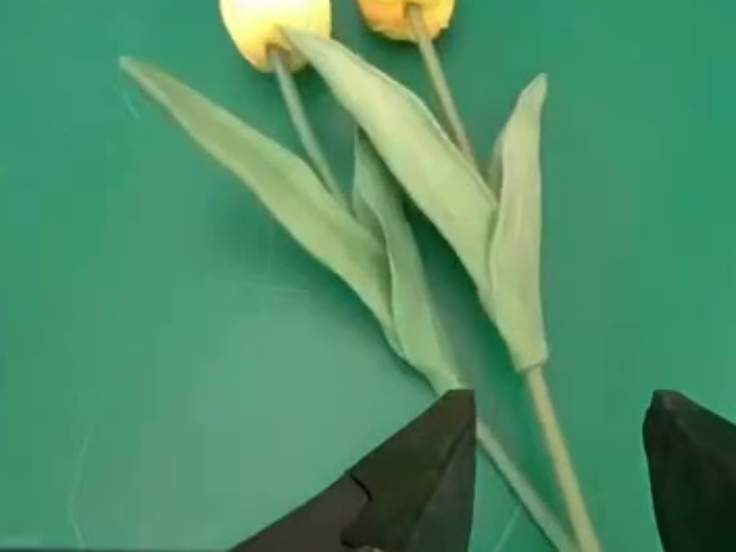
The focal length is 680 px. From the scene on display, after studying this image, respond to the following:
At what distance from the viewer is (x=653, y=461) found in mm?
94

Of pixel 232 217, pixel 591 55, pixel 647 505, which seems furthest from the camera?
pixel 591 55

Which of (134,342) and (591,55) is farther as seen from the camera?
(591,55)

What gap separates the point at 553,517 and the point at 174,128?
0.152 m

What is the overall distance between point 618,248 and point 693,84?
0.074 m

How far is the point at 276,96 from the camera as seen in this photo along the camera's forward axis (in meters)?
0.214

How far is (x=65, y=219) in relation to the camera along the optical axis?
196mm

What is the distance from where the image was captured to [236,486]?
0.543 feet

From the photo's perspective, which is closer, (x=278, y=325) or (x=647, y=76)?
(x=278, y=325)

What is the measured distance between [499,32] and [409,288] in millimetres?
109

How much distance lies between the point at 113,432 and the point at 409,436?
10.8 centimetres

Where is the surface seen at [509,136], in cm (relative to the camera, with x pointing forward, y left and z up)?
(19.1, -4.1, 4.0)

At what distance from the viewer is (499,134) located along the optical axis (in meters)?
0.194

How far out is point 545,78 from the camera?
8.62 inches

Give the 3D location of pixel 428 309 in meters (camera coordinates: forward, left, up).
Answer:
(0.171, -0.016, -0.008)

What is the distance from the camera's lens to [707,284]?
18.8cm

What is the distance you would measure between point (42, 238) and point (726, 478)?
17.8cm

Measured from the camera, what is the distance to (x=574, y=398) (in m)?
0.174

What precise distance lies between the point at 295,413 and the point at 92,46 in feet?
0.427

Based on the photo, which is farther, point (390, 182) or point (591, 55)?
point (591, 55)

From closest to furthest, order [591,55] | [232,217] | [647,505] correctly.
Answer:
1. [647,505]
2. [232,217]
3. [591,55]

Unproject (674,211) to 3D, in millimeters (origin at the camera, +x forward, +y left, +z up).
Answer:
(199, -95, 20)

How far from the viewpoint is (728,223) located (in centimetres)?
19.7
